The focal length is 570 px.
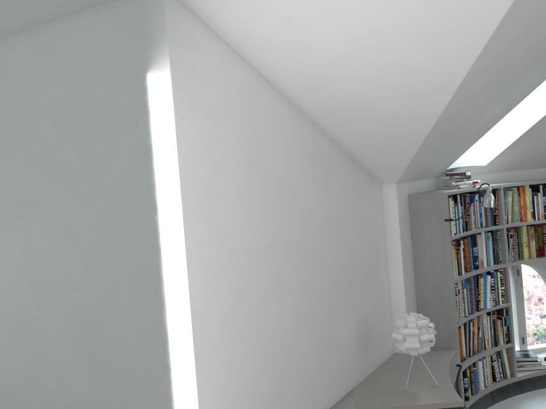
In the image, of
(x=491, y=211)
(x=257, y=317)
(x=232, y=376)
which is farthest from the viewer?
(x=491, y=211)

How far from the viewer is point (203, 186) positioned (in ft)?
9.59

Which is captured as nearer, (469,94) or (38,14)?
(38,14)

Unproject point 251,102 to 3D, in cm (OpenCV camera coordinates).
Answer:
(-12, -60, 333)

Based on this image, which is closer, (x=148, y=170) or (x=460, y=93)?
(x=148, y=170)

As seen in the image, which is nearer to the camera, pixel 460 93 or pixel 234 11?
pixel 234 11

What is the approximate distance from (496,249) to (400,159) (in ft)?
6.17

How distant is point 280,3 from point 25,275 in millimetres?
2261

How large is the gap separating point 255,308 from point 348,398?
134 centimetres

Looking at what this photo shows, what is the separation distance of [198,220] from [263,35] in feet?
3.47

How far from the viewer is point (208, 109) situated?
2.98 meters

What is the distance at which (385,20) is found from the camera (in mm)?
2768

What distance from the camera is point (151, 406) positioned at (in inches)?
118

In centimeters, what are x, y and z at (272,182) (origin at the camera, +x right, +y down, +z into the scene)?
(0, -14, 349)

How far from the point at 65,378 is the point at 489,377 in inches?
156

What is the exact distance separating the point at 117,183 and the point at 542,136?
4.28 metres

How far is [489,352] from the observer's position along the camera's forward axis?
5.47 metres

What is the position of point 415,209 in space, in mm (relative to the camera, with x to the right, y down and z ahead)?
(1270, 41, 5122)

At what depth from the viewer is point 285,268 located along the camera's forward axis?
3.57 m

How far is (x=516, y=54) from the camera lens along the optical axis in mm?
3373

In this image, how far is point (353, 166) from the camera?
177 inches

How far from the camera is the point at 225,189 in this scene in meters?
3.08

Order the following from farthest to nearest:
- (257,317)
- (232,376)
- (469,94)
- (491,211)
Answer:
1. (491,211)
2. (469,94)
3. (257,317)
4. (232,376)
